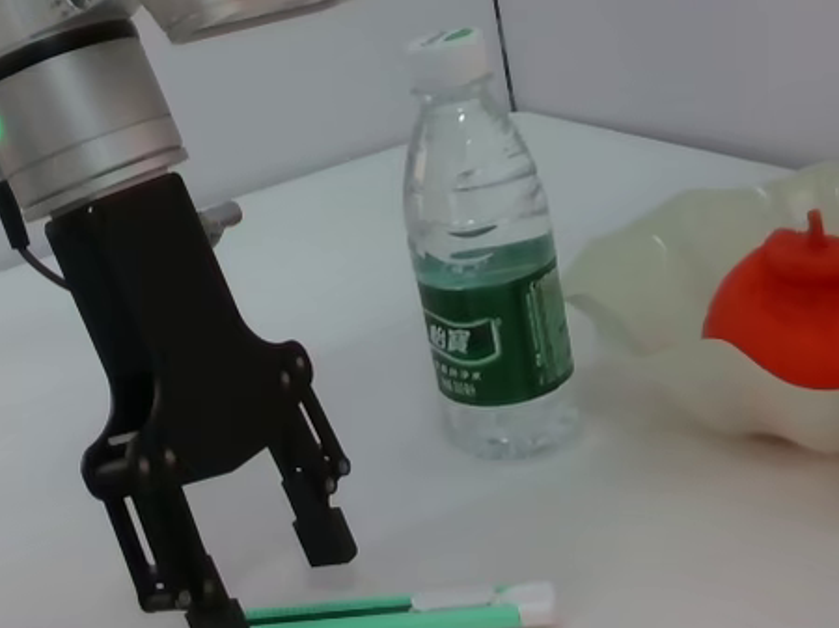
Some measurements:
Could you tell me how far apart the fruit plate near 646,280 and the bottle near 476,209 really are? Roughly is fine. 5 inches
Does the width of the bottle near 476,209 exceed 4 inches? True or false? false
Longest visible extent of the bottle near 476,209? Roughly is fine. 7 inches
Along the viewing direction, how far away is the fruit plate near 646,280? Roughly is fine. 21 inches
